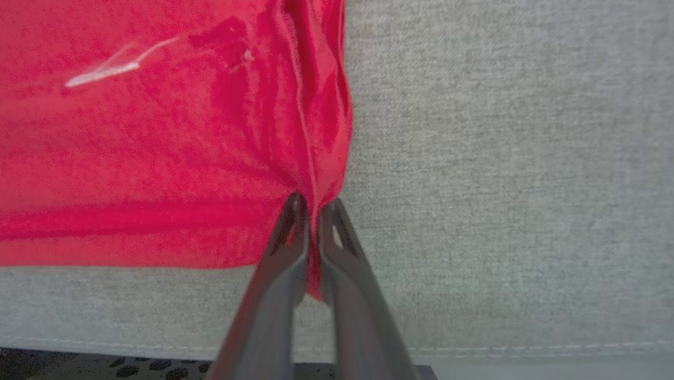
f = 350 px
In this photo, does the surface at column 493, row 300 lie less than 3 inches from the point the shot was taken from?
Options: No | Yes
=> No
How far back from the lens is the surface at column 108, row 261?
Options: 3 inches | 2 inches | 5 inches | 8 inches
=> 5 inches
Measure how far the surface at column 108, row 261 and the surface at column 493, row 300 are from each other.
Options: 2 inches | 5 inches
=> 5 inches
How far from the camera would you say the surface at column 525, row 295 is?
Options: 5 inches | 10 inches | 21 inches
=> 5 inches
What's the depth to the surface at column 216, row 71?
Options: 4 inches | 9 inches
=> 4 inches
